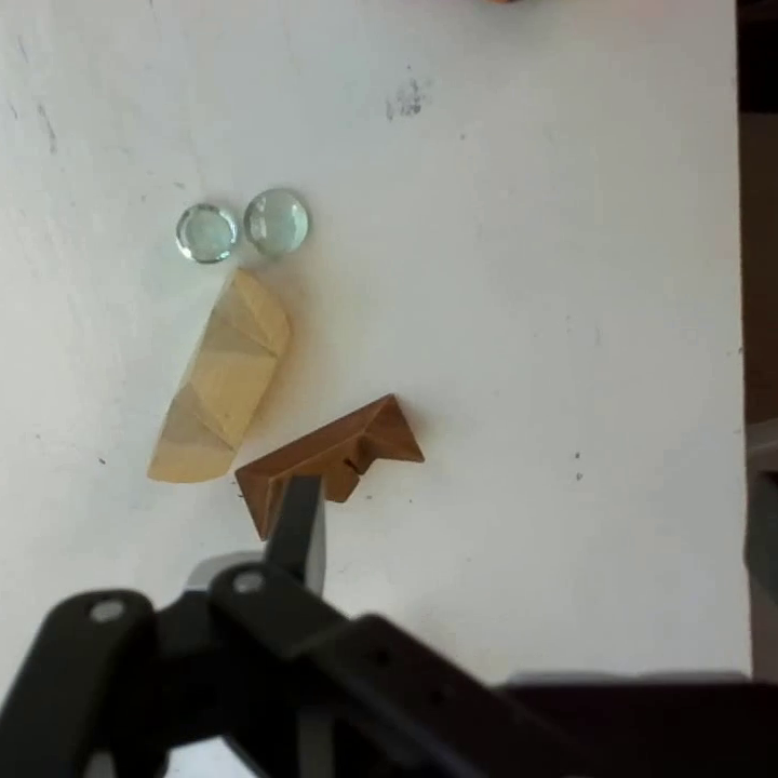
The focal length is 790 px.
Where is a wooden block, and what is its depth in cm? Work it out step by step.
Pixel: (244, 341)
Edge pixels: (182, 482), (266, 290)
Apparent size = √((266 − 182)² + (482 − 290)²) = 210 px
Physical size ≈ 6.8 cm
Distance = focal length × physical size ÷ apparent size = 790 × 6.8 ÷ 210 = 25.6 cm
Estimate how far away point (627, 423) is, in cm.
30.4
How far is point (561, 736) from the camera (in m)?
0.076
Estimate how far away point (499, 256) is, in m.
0.274
